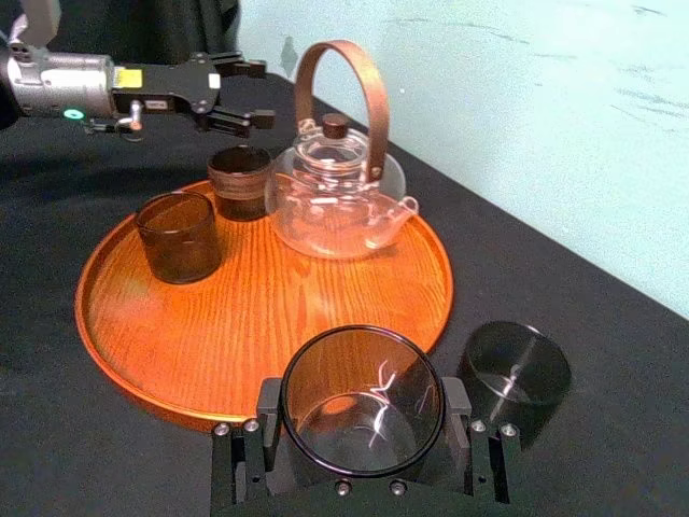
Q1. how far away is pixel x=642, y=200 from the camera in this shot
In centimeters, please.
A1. 39.0cm

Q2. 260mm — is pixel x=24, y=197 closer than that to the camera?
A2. no

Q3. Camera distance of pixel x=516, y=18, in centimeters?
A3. 43.1cm

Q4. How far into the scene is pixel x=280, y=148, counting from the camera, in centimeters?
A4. 62.3cm

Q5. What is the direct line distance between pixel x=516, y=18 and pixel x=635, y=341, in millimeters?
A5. 334mm

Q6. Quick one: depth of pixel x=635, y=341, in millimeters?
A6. 354mm

